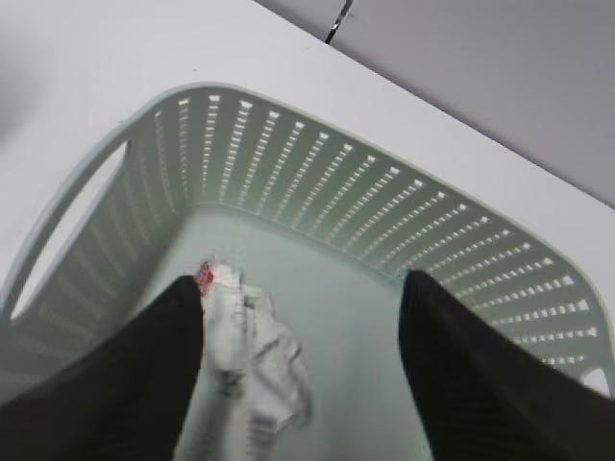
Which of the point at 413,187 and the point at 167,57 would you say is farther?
the point at 167,57

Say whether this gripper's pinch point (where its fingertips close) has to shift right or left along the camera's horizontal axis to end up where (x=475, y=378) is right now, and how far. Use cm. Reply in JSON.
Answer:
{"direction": "right", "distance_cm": 2.8}

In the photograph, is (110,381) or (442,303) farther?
(442,303)

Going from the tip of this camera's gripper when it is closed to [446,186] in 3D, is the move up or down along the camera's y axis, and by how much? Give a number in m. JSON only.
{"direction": "up", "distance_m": 0.035}

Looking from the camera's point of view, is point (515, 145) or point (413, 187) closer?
point (413, 187)

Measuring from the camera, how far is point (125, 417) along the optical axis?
72mm

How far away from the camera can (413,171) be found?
0.176 meters

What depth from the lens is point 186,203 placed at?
0.219 m

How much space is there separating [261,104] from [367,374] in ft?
0.447

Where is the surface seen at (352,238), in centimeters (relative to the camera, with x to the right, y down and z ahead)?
(2.1, 1.2, 22.8)

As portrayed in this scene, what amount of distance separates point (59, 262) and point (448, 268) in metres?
0.159

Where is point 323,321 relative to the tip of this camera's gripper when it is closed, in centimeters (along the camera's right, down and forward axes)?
(0.8, 2.7, 10.7)

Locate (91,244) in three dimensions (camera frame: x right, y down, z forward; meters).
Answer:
(-0.074, 0.011, 0.162)

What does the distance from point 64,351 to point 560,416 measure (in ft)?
0.492

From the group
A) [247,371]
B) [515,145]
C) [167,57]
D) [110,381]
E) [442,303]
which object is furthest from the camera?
[515,145]

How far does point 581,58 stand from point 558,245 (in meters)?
0.116

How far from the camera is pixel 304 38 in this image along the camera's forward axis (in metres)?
0.298

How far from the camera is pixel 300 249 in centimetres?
23.9

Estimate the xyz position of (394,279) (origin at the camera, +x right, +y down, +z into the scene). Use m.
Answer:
(0.044, 0.035, 0.246)

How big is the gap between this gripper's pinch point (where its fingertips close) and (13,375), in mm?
86

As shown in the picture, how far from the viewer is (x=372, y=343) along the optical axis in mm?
232

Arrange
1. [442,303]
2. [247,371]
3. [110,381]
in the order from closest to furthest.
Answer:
[110,381] < [442,303] < [247,371]

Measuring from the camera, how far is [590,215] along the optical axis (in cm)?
32.2

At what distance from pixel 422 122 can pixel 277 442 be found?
0.209 m

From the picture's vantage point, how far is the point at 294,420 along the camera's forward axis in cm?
21.1

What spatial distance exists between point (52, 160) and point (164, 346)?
0.170 metres

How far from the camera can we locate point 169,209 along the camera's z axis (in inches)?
8.23
